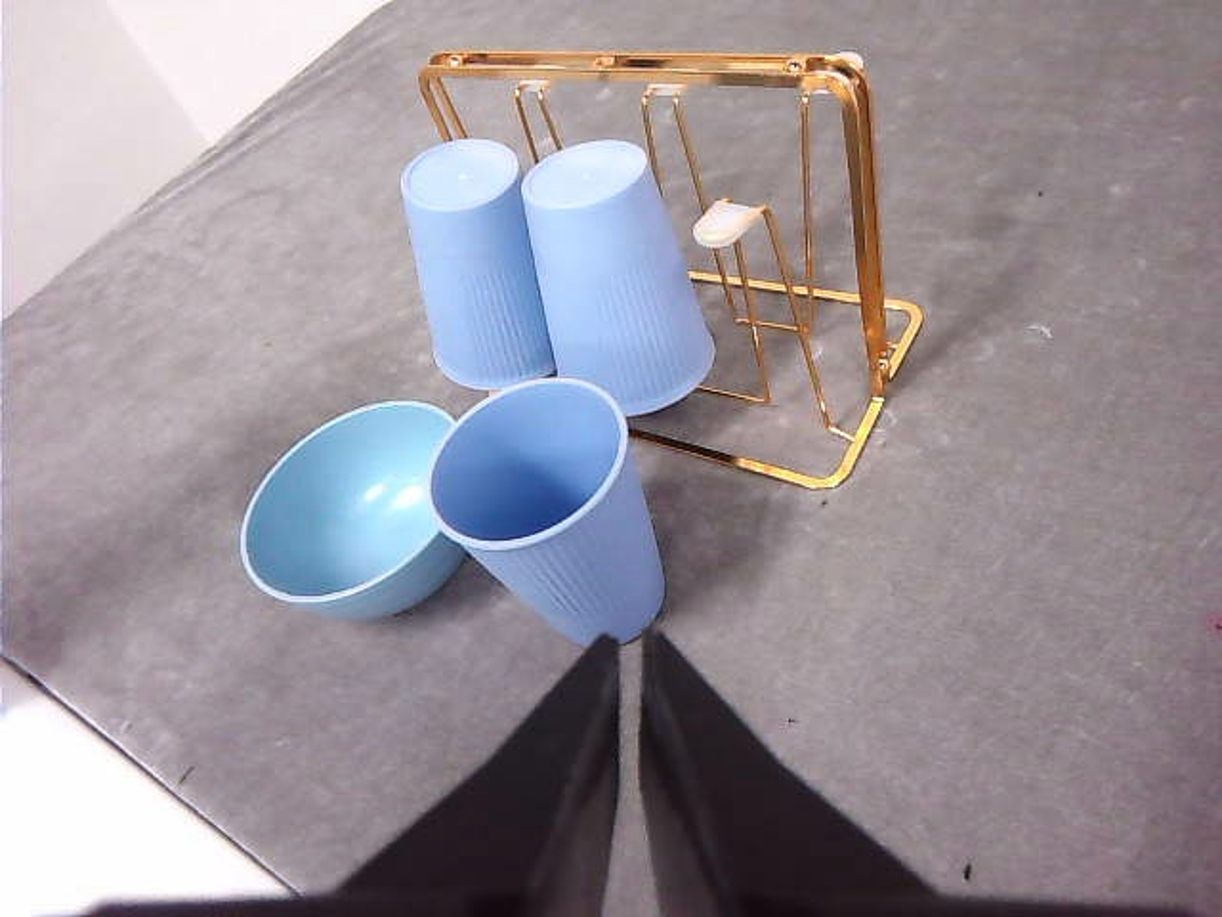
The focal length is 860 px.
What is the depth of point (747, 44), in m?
0.69
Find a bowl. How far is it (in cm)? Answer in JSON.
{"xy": [340, 539], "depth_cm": 45.9}
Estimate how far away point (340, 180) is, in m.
0.75
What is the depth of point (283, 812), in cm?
38.5
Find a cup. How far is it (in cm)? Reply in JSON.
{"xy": [537, 491], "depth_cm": 37.5}
